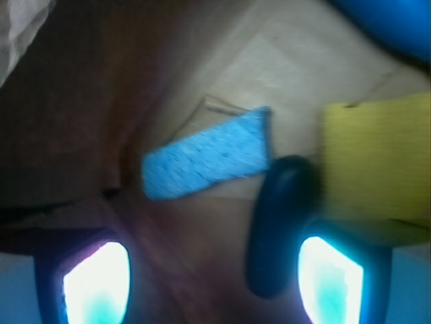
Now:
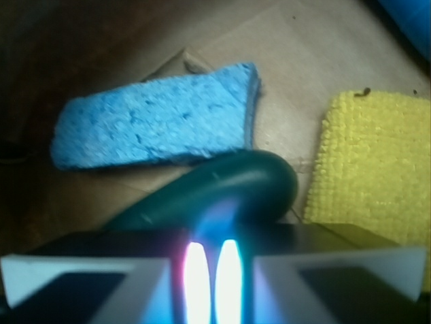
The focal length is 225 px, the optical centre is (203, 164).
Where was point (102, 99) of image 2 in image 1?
[167, 152]
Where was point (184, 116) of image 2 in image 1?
[225, 155]
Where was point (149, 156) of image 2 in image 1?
[210, 184]
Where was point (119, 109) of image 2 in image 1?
[181, 158]
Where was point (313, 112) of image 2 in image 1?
[308, 113]
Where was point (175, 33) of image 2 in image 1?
[189, 78]
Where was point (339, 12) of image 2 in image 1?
[313, 20]
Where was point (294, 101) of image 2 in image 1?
[292, 108]
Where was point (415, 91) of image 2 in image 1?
[384, 73]
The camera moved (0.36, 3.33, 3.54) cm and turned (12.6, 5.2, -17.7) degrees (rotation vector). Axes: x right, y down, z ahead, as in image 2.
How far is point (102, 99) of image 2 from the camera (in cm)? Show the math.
Match in image 1: (167, 152)
Lens distortion: small
Without the rotation = (167, 152) rotated by (-12.6, -5.2, 17.7) degrees = (143, 187)
Parallax in y = 187 − 99 = 88 px
Pixels from centre = 187 − 164 = 23 px
Depth = (focal length × move down − pixels from centre × move ahead) ÷ parallax = (225 × 3.33 − 23 × 3.54) ÷ 88 = (749.25 − 81.42) ÷ 88 = 667.83 ÷ 88 = 7.6 cm
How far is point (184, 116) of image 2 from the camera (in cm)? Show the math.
Match in image 1: (225, 155)
Lens distortion: small
Without the rotation = (225, 155) rotated by (-12.6, -5.2, 17.7) degrees = (199, 208)
Parallax in y = 208 − 116 = 92 px
Pixels from centre = 208 − 164 = 44 px
Depth = (focal length × move down − pixels from centre × move ahead) ÷ parallax = (225 × 3.33 − 44 × 3.54) ÷ 92 = (749.25 − 155.76) ÷ 92 = 593.49 ÷ 92 = 6.5 cm
